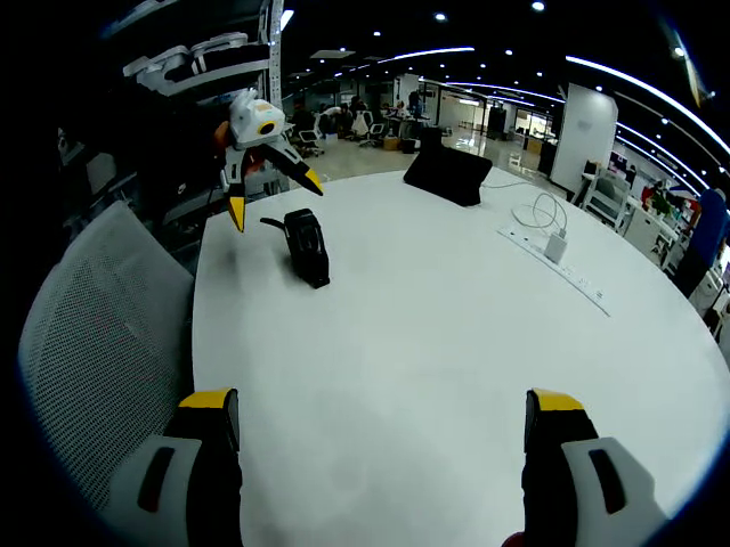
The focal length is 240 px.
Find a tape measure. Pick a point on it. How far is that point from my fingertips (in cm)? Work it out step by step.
Where the fingertips would meet: at (381, 391), depth ≈ 12.5 cm
Tape measure: at (306, 244), depth ≈ 30.1 cm
Ahead = object depth - fingertip depth = 30.1 - 12.5 = 17.6 cm
Right of the fingertips ≈ -9.1 cm
Down from the fingertips ≈ -10.8 cm
Straight-line distance = sqrt(ahead^2 + right^2 + down^2) = sqrt(17.6^2 + (-9.1)^2 + (-10.8)^2) = 22.6 cm
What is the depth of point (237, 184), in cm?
27.3
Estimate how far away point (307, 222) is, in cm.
30.2
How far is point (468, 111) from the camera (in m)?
4.784
